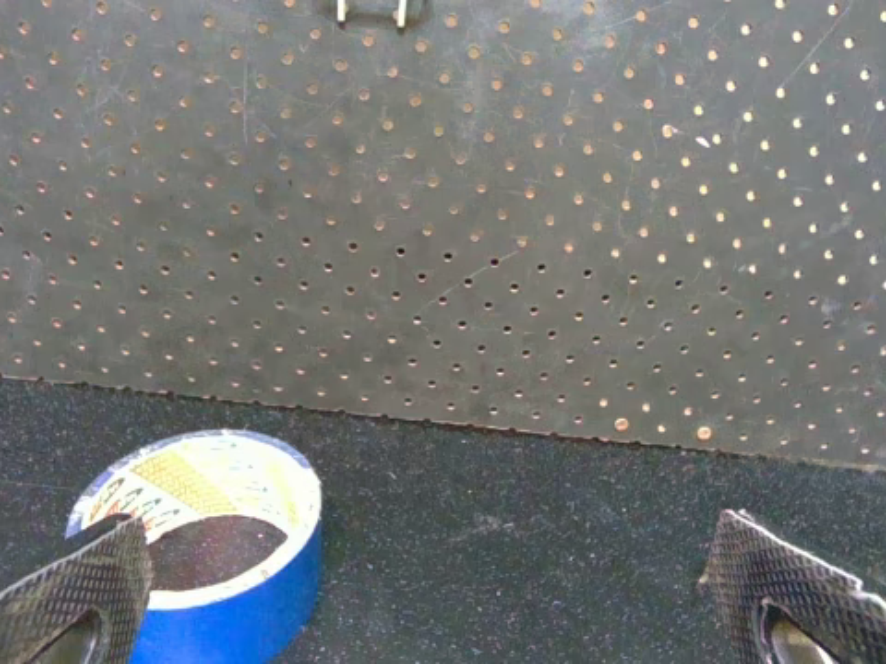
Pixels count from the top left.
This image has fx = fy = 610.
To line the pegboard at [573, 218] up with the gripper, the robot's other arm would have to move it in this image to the left.
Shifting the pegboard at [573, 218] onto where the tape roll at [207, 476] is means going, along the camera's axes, 17.7 cm to the left, 12.7 cm down and 5.9 cm back.
